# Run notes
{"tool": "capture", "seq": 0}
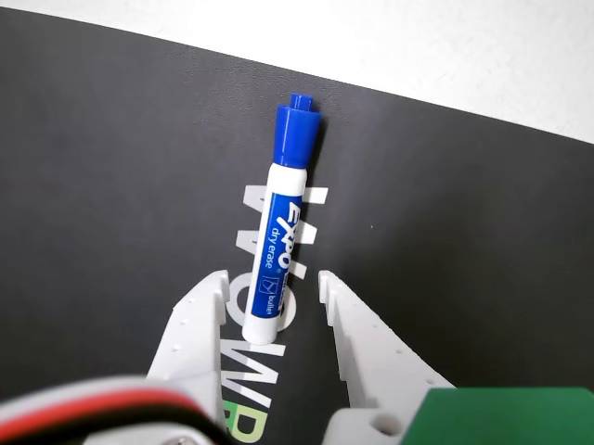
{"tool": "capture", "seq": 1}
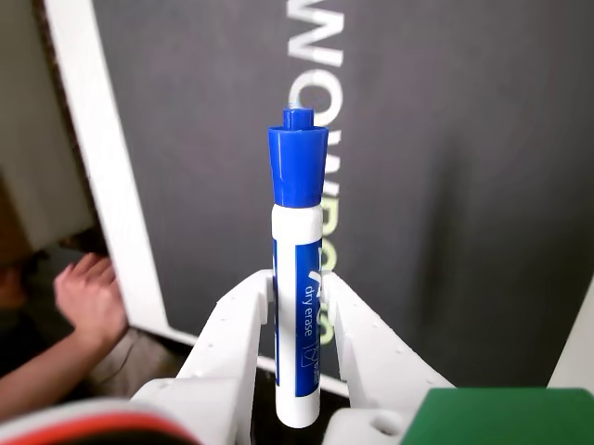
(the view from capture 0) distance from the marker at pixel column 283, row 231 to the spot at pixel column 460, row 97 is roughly 9.6 centimetres
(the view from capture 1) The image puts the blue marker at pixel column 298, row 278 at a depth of 13.4 centimetres.
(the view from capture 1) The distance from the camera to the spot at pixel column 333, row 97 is 24.0 centimetres.
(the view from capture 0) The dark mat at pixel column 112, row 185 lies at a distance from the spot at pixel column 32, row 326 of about 13.1 centimetres.
